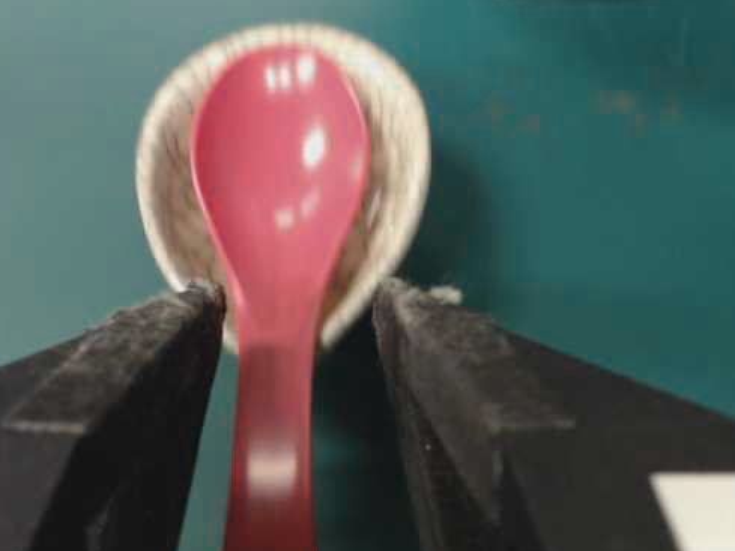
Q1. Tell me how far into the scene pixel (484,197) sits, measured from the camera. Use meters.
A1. 0.238

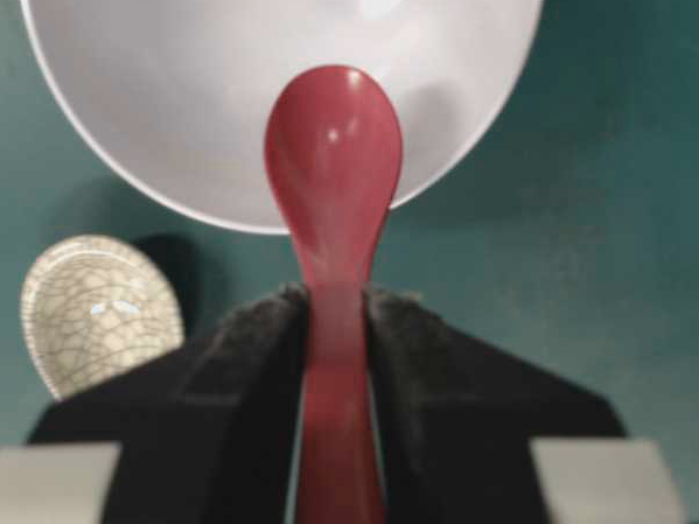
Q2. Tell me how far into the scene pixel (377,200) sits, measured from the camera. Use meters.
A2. 0.175

